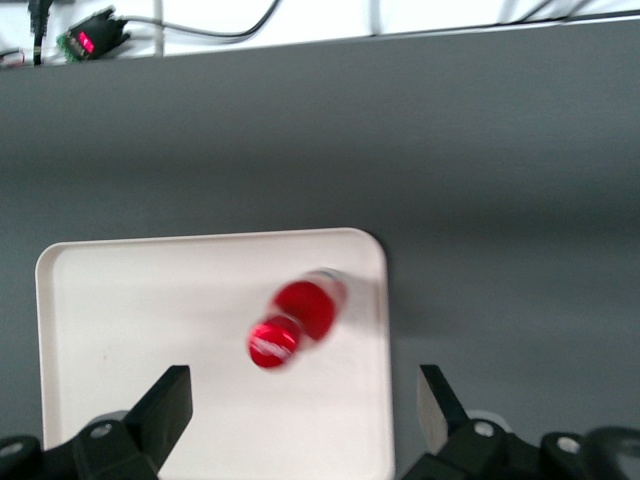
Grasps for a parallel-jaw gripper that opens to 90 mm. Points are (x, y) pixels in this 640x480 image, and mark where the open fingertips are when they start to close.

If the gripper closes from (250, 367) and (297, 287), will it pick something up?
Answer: Yes

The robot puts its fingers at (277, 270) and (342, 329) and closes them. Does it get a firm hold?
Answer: No

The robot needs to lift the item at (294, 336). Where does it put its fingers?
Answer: [[254, 305], [312, 360]]

